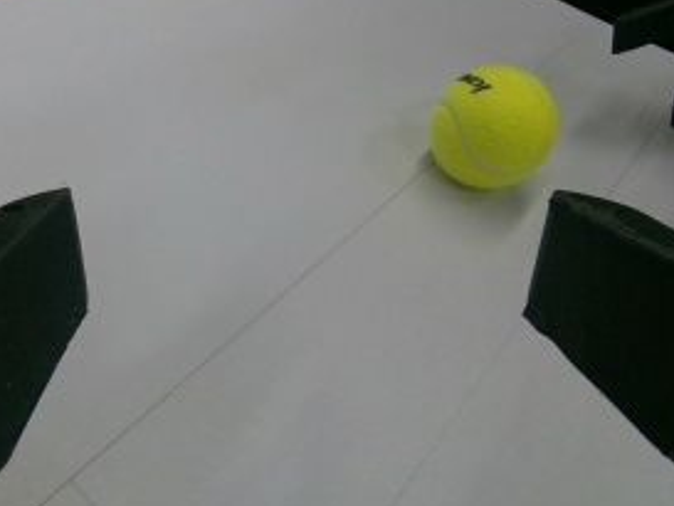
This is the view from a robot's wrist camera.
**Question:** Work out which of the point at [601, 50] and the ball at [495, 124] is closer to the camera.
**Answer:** ball at [495, 124]

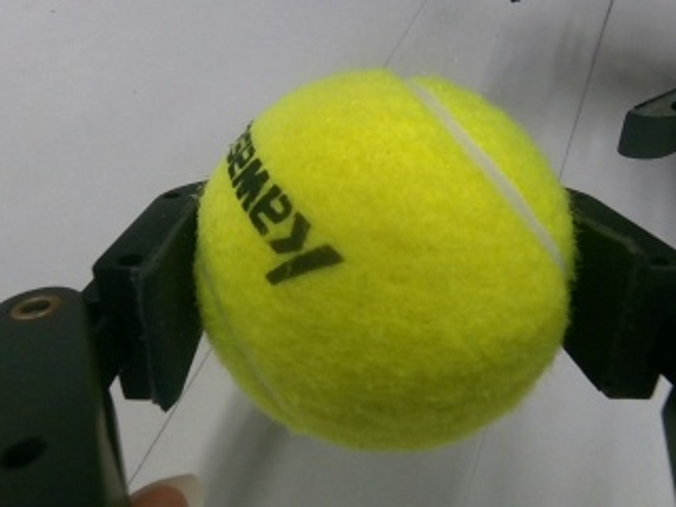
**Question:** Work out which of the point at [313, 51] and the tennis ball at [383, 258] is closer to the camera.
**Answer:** tennis ball at [383, 258]

